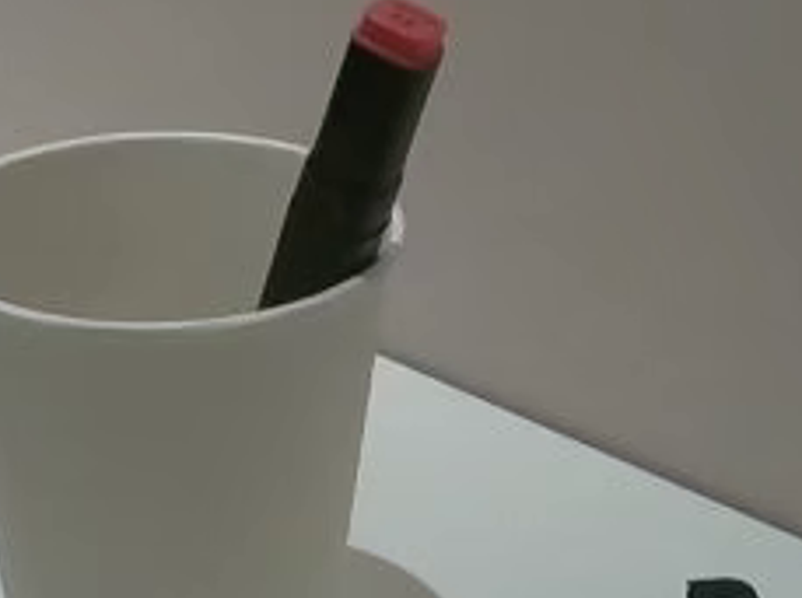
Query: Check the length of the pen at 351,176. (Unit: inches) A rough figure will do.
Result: about 2 inches
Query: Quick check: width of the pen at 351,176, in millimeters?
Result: about 15 millimeters
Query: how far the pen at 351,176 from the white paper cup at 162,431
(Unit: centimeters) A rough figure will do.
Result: about 5 centimeters
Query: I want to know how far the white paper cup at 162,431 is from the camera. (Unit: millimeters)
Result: about 225 millimeters
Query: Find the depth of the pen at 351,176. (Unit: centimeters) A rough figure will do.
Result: about 22 centimeters
